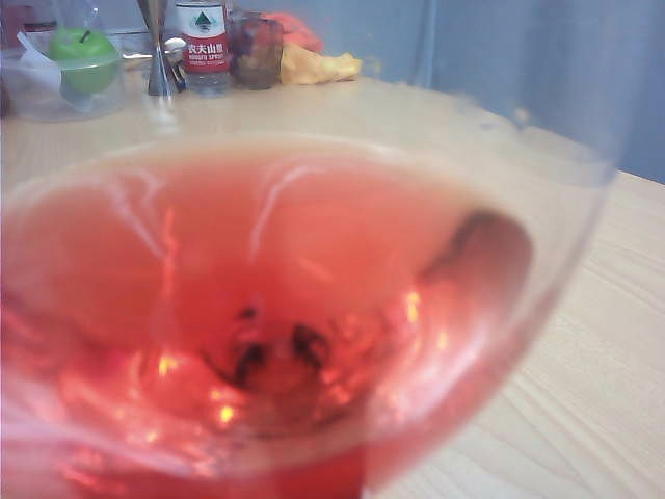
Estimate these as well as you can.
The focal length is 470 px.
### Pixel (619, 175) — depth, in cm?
It's about 49.8 cm away.

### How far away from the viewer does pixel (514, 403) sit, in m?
Looks like 0.224 m.

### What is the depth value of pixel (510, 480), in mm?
I'd say 189 mm.

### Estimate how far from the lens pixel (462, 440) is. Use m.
It's roughly 0.207 m from the lens.

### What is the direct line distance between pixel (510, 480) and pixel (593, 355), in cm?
I'd say 10.0 cm.

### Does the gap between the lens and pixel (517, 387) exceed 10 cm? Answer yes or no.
yes

